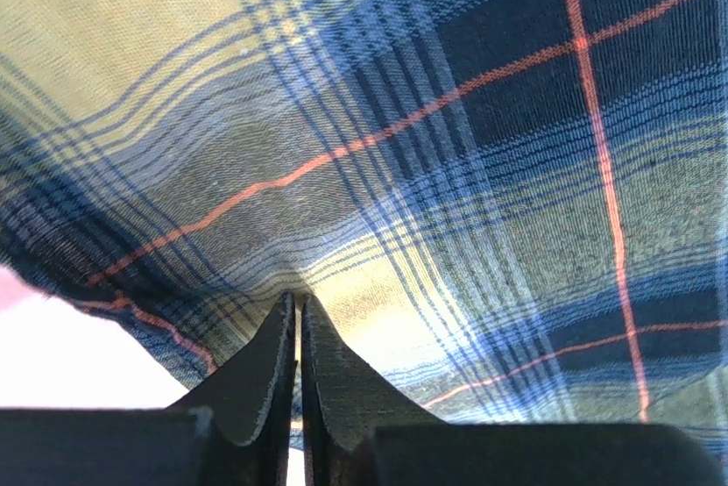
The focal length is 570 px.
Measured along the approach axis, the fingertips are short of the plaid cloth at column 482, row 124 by 0.01 metres.
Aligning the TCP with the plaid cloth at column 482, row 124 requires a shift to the right.
